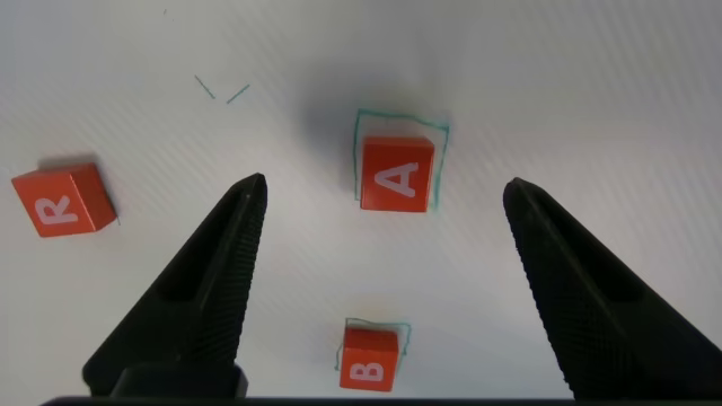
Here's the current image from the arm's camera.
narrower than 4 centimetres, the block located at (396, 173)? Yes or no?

Yes.

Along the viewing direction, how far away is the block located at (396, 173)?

15 centimetres.

